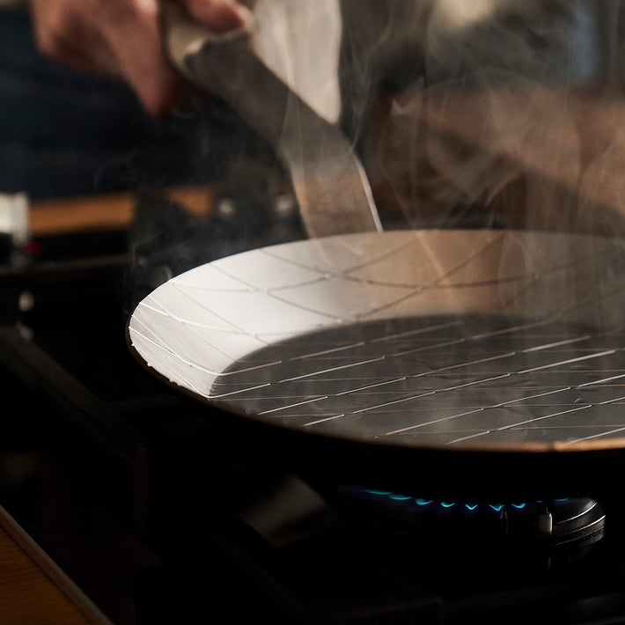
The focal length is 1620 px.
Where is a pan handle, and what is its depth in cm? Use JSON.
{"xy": [278, 124], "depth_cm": 71.8}
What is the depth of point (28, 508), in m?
0.60
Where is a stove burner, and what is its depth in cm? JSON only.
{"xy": [477, 518], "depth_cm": 56.2}
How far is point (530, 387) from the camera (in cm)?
60.6
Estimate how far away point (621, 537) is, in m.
0.53
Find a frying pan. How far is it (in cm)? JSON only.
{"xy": [474, 334], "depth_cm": 67.2}
